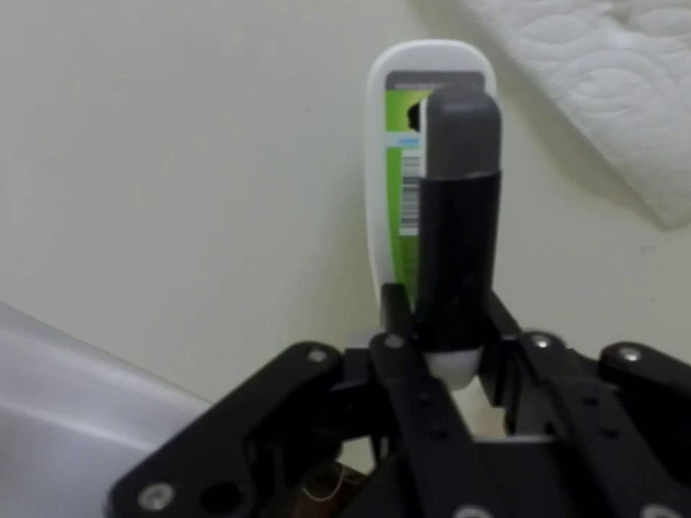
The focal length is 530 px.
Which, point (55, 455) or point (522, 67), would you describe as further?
point (55, 455)

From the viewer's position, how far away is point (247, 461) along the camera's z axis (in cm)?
9.0

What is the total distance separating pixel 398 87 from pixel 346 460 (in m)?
0.214

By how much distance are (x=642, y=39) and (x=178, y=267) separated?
0.681 feet

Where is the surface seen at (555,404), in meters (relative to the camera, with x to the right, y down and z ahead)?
(0.038, 0.026, 0.096)

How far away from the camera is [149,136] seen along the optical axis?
215 millimetres

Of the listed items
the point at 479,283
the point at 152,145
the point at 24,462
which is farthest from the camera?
the point at 24,462

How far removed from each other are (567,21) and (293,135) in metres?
0.108

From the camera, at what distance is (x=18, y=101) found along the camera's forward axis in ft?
0.695

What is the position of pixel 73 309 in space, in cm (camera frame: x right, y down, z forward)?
(-13.5, 2.5, 26.0)

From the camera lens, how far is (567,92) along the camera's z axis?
0.200 m

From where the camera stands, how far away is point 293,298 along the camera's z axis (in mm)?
247

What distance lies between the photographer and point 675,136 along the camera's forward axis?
0.204 meters

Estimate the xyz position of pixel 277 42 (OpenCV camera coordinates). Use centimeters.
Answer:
(-2.5, -8.1, 19.7)

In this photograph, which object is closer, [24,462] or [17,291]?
[17,291]

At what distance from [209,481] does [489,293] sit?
0.284 feet

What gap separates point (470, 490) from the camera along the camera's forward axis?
0.240ft

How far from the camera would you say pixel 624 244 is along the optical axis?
225 mm

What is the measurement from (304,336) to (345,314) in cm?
2.4

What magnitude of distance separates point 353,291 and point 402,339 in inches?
4.55

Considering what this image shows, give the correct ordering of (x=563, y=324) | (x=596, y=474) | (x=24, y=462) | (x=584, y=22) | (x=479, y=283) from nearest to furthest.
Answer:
(x=596, y=474), (x=479, y=283), (x=584, y=22), (x=563, y=324), (x=24, y=462)

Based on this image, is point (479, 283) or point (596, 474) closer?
point (596, 474)

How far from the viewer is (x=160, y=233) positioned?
23.5 cm
